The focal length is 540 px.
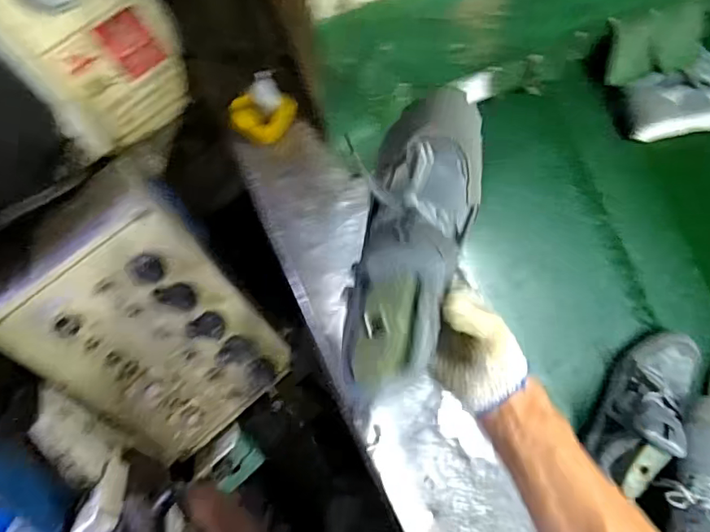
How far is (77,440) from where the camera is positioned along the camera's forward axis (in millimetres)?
694

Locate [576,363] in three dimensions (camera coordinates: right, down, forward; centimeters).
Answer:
(34.1, 14.8, 80.8)

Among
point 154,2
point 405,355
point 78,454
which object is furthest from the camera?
point 154,2

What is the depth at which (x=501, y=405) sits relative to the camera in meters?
0.481

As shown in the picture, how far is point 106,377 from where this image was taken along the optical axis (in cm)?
71.4

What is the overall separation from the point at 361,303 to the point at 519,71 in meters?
0.524

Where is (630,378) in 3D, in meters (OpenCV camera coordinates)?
(0.400, 0.162, 0.757)

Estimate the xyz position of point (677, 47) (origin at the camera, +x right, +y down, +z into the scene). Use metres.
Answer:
(0.480, -0.324, 0.763)

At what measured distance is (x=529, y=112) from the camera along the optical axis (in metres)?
0.838

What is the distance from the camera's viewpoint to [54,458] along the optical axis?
65.3cm

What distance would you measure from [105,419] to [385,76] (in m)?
0.582

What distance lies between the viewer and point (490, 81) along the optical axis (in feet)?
2.553

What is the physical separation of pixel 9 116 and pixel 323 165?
1.295 feet

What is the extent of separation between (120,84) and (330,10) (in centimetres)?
43.0

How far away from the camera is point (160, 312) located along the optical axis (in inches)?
27.48

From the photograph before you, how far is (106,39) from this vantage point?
2.553ft

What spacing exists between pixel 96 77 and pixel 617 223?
78.8cm

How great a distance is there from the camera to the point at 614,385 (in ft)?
2.544

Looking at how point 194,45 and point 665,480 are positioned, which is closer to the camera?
point 665,480

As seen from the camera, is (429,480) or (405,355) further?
(429,480)

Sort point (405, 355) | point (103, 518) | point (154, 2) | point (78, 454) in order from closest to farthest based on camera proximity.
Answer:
point (405, 355) < point (103, 518) < point (78, 454) < point (154, 2)

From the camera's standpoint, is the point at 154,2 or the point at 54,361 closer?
the point at 54,361

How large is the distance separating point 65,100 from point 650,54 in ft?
2.709
